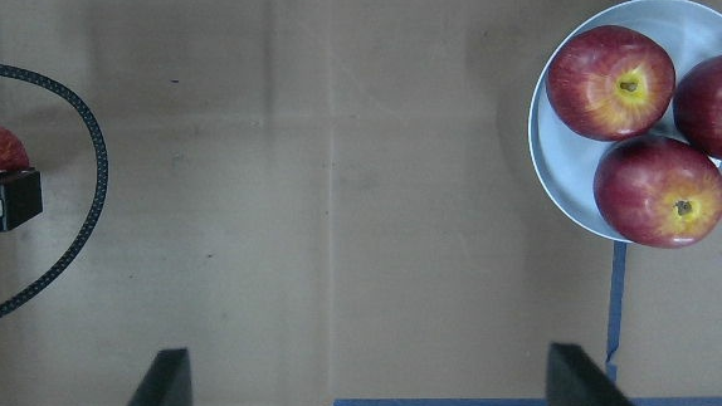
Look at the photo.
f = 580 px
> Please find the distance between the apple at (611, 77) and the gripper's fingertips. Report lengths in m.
Approx. 0.30 meters.
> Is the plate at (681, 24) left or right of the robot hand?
Right.
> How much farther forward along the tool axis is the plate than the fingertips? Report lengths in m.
Approx. 0.29 meters.
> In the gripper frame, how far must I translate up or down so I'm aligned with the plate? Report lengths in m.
Up: 0.13 meters.
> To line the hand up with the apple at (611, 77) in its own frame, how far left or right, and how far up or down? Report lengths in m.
Right: 0.18 meters, up: 0.08 meters.
